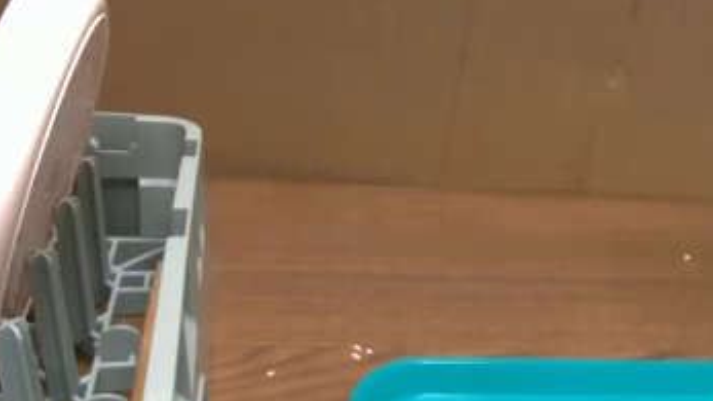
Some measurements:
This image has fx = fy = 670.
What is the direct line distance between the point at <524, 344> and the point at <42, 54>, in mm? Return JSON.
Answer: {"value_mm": 317}
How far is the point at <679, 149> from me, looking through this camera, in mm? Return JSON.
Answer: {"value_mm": 652}
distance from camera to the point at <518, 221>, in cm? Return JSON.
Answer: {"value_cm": 59.5}
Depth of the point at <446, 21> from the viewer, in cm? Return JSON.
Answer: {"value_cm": 57.5}
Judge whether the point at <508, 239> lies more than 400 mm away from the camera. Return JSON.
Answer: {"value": true}
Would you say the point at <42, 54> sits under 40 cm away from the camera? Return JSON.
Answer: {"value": true}
